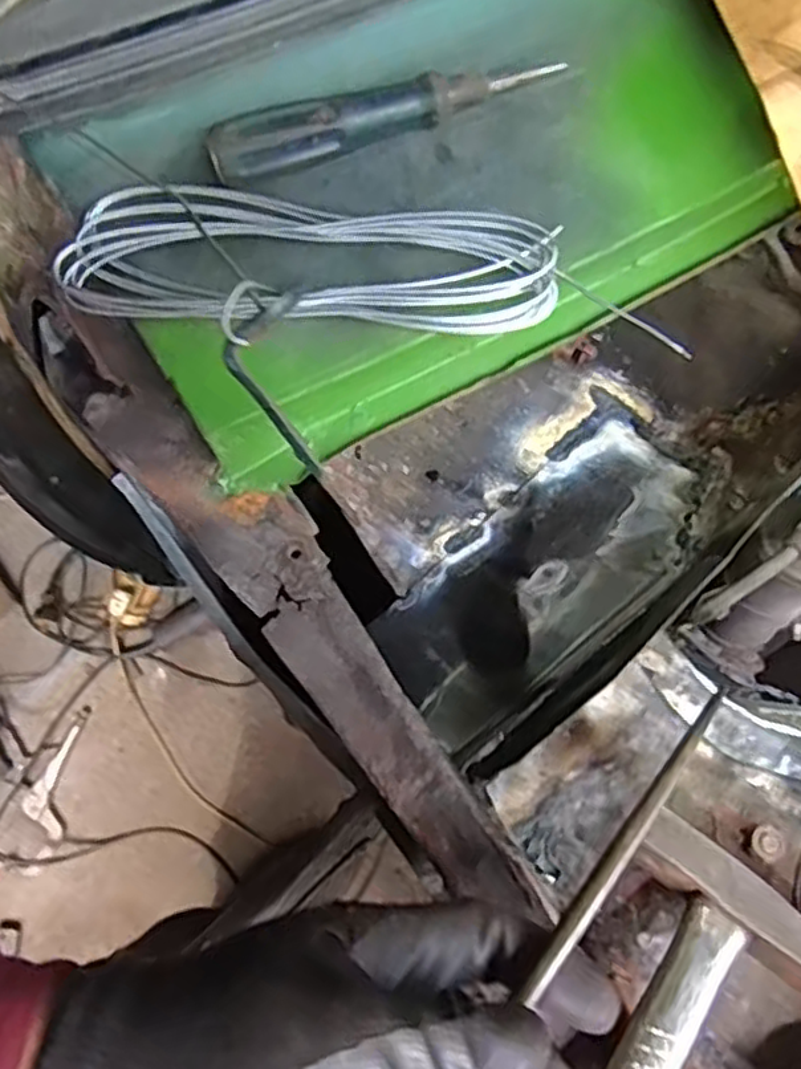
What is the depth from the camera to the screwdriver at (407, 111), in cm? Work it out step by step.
Edge pixels: (214, 173), (564, 62)
Physical size parallel to the image plane ≈ 15.9 cm
Apparent size = √((564 − 214)² + (173 − 62)²) = 367 px
Focal length ≈ 810 px
Distance = focal length × physical size ÷ apparent size = 810 × 15.9 ÷ 367 = 35.1 cm
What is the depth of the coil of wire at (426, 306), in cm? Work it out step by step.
Edge pixels: (57, 282), (672, 339)
Physical size parallel to the image plane ≈ 27.0 cm
Apparent size = √((672 − 57)² + (339 − 282)²) = 618 px
Distance = focal length × physical size ÷ apparent size = 810 × 27.0 ÷ 618 = 35.4 cm
